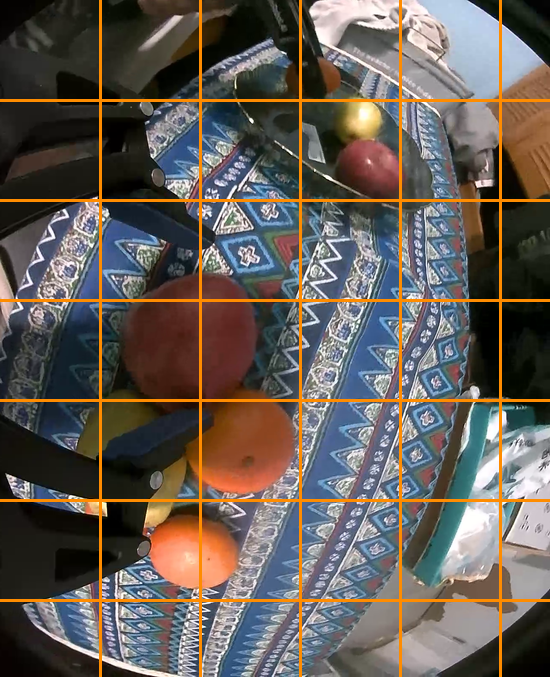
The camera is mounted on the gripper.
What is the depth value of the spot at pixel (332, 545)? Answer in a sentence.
The spot at pixel (332, 545) is at a depth of 17.6 cm.
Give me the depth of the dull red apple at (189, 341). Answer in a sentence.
Looking through the camera, the dull red apple at (189, 341) is about 11.3 cm away.
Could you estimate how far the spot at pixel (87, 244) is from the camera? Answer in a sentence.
From where the picture was taken, the spot at pixel (87, 244) is about 14.1 cm away.
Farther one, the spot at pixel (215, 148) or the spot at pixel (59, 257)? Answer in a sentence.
Out of the spot at pixel (215, 148) and the spot at pixel (59, 257), the one further from the camera is the spot at pixel (215, 148).
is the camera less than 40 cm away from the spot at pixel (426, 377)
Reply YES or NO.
YES
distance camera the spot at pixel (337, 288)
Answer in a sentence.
The spot at pixel (337, 288) appears at a camera distance of 18.7 cm.
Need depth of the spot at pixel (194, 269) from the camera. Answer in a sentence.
The spot at pixel (194, 269) lies at roughly 16.6 cm from the camera.
